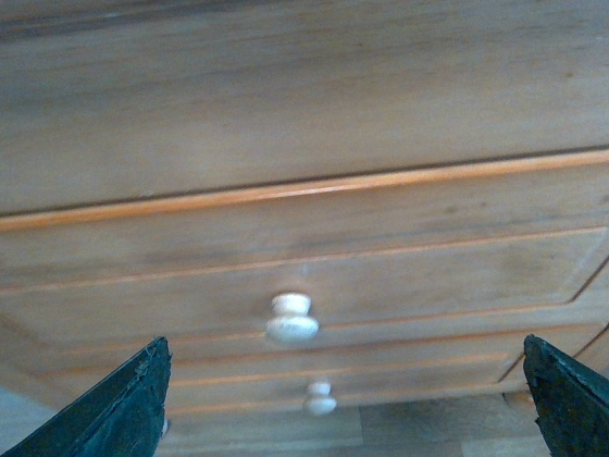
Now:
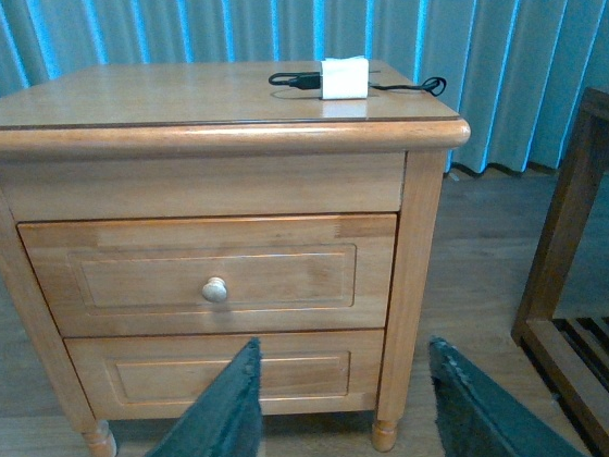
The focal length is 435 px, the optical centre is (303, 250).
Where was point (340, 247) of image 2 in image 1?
[606, 218]
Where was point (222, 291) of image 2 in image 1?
[309, 328]
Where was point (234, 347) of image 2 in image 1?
[324, 361]
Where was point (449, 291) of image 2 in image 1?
hidden
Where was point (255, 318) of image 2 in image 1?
[367, 332]
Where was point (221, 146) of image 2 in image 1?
out of view
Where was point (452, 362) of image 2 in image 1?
on the gripper
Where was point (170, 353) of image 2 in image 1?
[215, 373]
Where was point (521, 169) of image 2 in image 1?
out of view
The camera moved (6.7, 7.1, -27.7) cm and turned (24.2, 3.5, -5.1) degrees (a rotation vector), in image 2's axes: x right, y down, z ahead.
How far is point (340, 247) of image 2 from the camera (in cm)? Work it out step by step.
Match in image 1: (606, 218)
Lens distortion: small
With the camera's turn undone = (606, 218) rotated by (-24.2, -3.5, 5.1) degrees = (581, 433)
Shift in x = 581 − 340 = 241 px
Pixels from centre = 581 − 303 = 278 px
Depth = (focal length × move right − pixels from centre × move ahead) / shift = (435 × 6.7 − 278 × (-27.7)) / 241 = (2914.5 − (-7700.6)) / 241 = 10615.1 / 241 = 44.0 cm
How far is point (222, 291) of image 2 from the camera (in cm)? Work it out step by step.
Match in image 1: (309, 328)
Lens distortion: small
With the camera's turn undone = (309, 328) rotated by (-24.2, -3.5, 5.1) degrees = (263, 547)
Shift in y = 547 − 291 = 256 px
Pixels from centre = 547 − 250 = 297 px
Depth = (focal length × move down − pixels from centre × move ahead) / shift = (435 × 7.1 − 297 × (-27.7)) / 256 = (3088.5 − (-8226.9)) / 256 = 11315.4 / 256 = 44.2 cm
